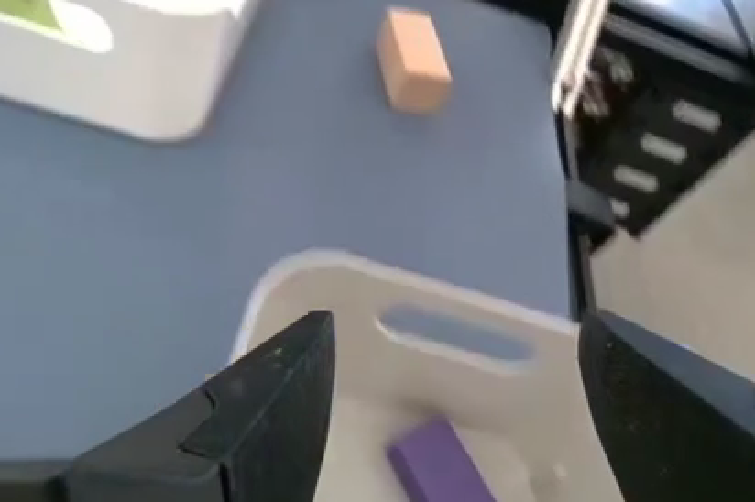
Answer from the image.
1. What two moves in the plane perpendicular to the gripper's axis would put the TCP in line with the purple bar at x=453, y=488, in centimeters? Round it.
Right by 1 centimeter, then down by 10 centimeters
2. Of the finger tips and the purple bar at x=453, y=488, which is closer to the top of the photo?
The finger tips
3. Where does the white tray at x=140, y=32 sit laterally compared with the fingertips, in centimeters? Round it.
Left by 11 centimeters
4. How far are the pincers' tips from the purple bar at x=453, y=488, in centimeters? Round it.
12 centimeters
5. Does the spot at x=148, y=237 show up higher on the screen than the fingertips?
Yes
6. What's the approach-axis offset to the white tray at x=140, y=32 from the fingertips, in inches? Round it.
6 inches
